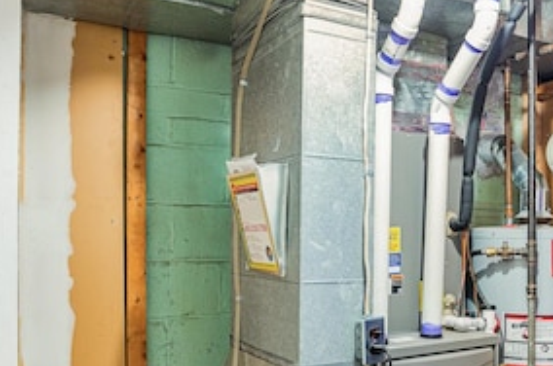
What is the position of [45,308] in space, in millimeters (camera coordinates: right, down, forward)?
(-841, 483, 2387)

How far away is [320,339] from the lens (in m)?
1.75

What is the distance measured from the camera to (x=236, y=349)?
2.05 m

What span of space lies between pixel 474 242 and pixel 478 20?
0.87 meters

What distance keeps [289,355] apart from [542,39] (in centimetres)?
164

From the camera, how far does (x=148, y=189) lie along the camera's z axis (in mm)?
2546

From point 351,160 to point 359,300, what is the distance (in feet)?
1.45

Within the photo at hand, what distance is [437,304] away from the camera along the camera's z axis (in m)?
1.99

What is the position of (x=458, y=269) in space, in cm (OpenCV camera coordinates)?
(73, 35, 223)

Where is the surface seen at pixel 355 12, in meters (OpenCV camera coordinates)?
(0.26, -0.53, 1.89)

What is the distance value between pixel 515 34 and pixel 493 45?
19 cm

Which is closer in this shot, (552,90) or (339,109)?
(339,109)

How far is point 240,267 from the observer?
2220mm

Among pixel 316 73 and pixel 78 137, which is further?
pixel 78 137

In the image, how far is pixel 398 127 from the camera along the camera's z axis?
7.64ft

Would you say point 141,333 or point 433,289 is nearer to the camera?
point 433,289

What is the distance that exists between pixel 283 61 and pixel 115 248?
106 cm

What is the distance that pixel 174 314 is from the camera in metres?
2.52

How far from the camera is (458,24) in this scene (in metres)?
2.29

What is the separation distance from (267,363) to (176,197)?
0.90 m

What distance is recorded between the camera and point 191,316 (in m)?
2.53
